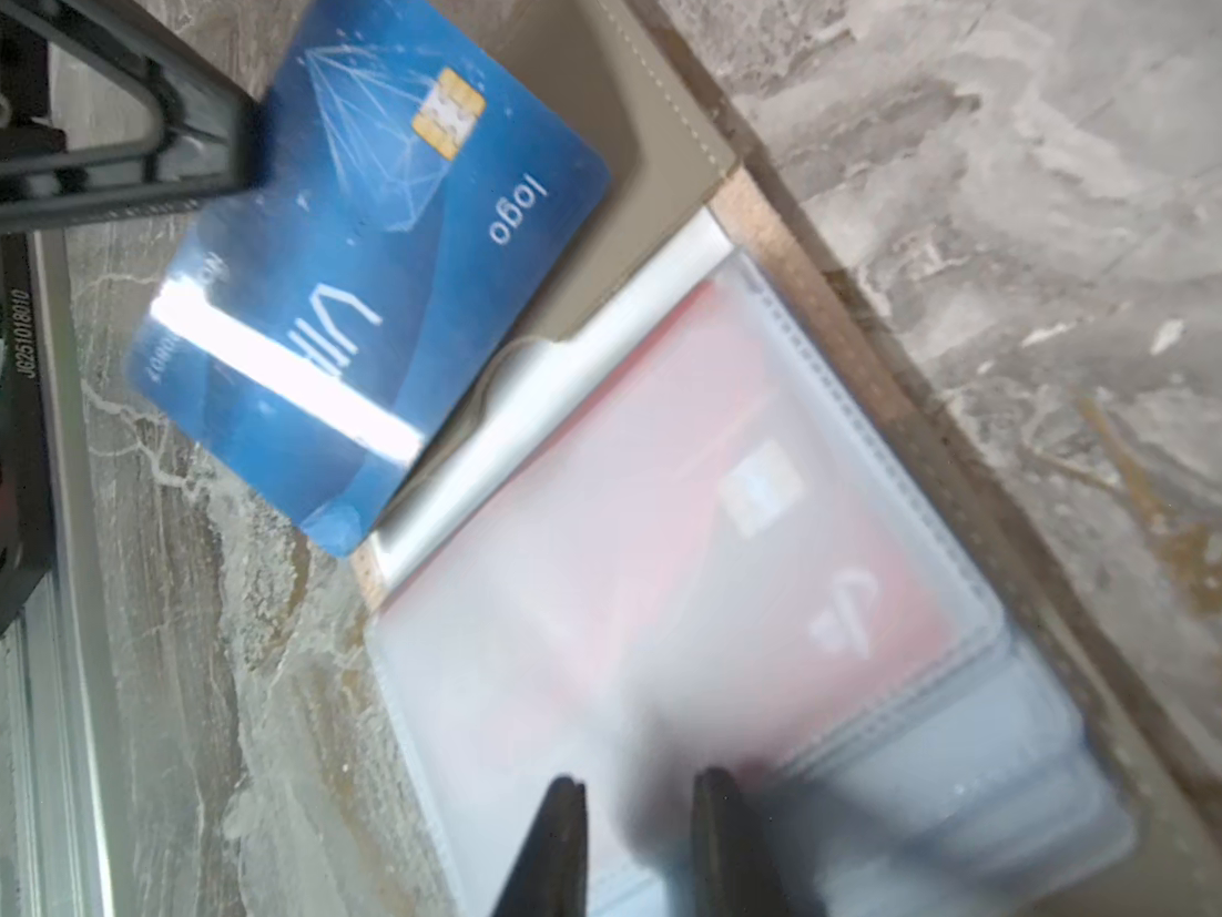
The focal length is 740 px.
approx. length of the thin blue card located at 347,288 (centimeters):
8
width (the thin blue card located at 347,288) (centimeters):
5
